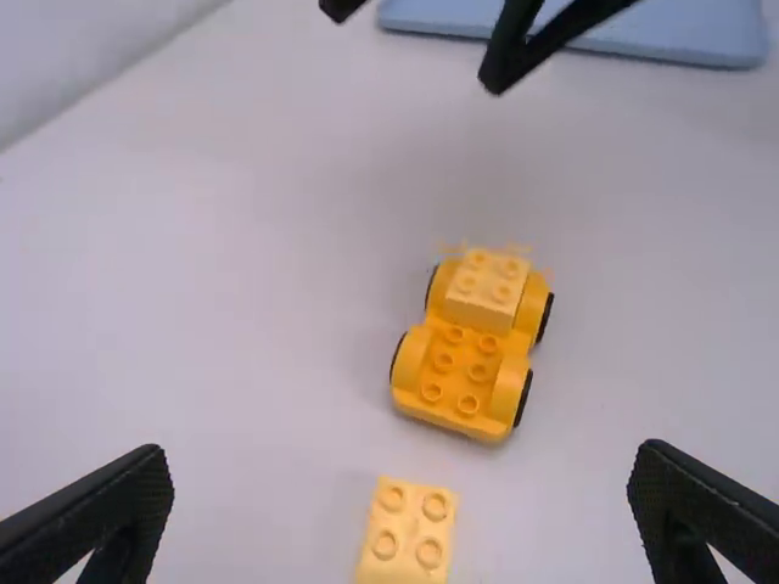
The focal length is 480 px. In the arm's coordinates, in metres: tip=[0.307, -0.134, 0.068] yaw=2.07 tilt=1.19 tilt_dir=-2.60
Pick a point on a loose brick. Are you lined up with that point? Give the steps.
Loose brick: at (407, 537)
Spot straight below the gripper: (426, 568)
Gap right in the picture ~ -0.007 m
Gap up in the picture ~ 0.011 m
Picture right, in the arm's axes = (cos(yaw), sin(yaw)) = (cos(2.07), sin(2.07)) = (-0.479, 0.878)
Picture up, in the arm's axes = (-sin(yaw), cos(yaw)) = (-0.878, -0.479)
Move = gap right * picture right + gap up * picture up = -0.007 * (-0.479, 0.878) + 0.011 * (-0.878, -0.479) = (-0.006, -0.011) m
Target = tip + move = (0.307, -0.134) + (-0.006, -0.011) = (0.301, -0.145) m
Length of the move = sqrt((-0.006)**2 + (-0.011)**2) = 0.013 m
Lined up (within 0.02 m)? 0.013 < 0.02, so yes
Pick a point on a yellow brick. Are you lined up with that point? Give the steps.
Yellow brick: at (488, 290)
Spot straight below the gripper: (426, 568)
Gap right in the picture ~ 0.032 m
Gap up in the picture ~ 0.107 m
Picture right, in the arm's axes = (cos(yaw), sin(yaw)) = (cos(2.07), sin(2.07)) = (-0.479, 0.878)
Picture up, in the arm's axes = (-sin(yaw), cos(yaw)) = (-0.878, -0.479)
Move = gap right * picture right + gap up * picture up = 0.032 * (-0.479, 0.878) + 0.107 * (-0.878, -0.479) = (-0.109, -0.023) m
Target = tip + move = (0.307, -0.134) + (-0.109, -0.023) = (0.198, -0.157) m
Length of the move = sqrt((-0.109)**2 + (-0.023)**2) = 0.111 m
Lined up (within 0.02 m)? 0.111 >= 0.02, so no
